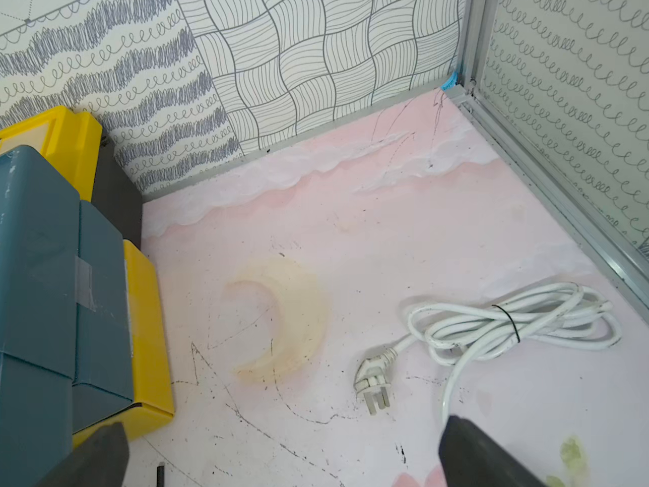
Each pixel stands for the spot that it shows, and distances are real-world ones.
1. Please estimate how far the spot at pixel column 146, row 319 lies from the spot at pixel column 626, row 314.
48.9 centimetres
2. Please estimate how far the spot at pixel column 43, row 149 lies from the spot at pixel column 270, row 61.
32.0 centimetres
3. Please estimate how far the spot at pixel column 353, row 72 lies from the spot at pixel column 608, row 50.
30.1 centimetres
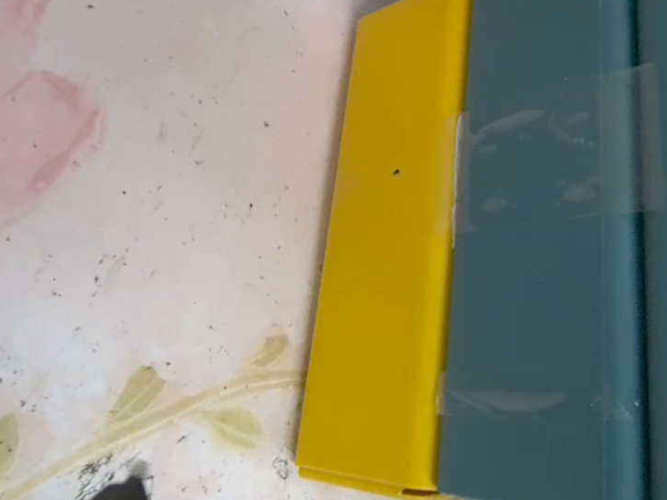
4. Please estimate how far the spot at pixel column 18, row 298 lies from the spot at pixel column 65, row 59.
7.7 centimetres
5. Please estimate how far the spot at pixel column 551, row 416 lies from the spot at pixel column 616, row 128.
9.1 centimetres
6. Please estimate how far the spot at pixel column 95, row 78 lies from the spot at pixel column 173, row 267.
7.0 centimetres
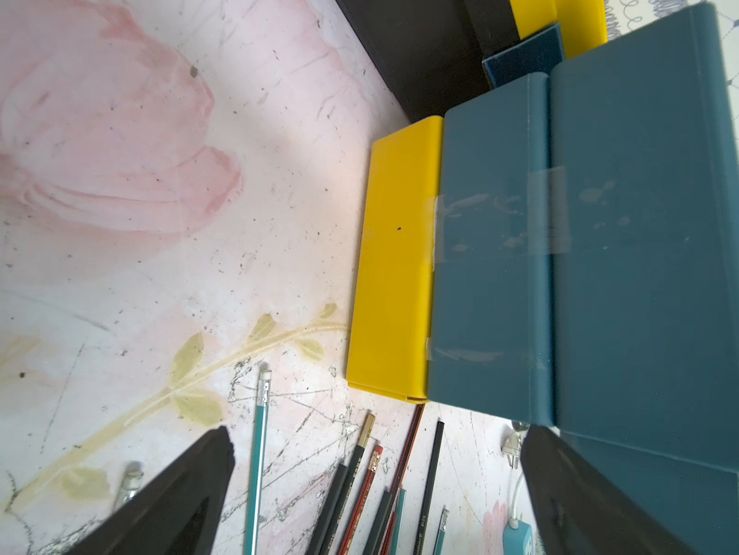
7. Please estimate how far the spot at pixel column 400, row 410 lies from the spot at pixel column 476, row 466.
21.2 centimetres
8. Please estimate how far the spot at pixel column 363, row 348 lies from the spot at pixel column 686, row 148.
21.0 centimetres
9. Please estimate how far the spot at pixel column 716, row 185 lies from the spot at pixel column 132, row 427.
28.6 centimetres
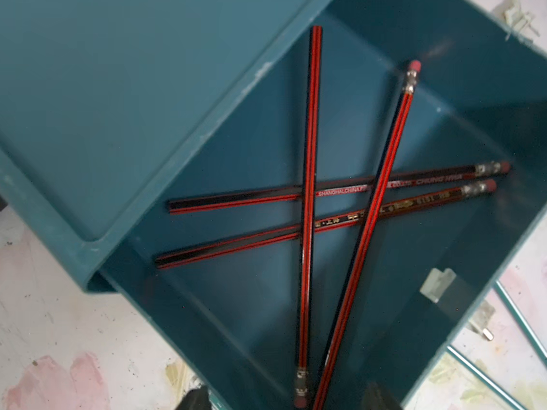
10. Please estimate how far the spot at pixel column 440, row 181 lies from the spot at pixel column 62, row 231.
18.2 centimetres
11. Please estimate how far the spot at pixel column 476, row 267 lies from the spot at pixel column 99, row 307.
35.5 centimetres
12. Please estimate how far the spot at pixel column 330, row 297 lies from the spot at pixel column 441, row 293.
5.7 centimetres
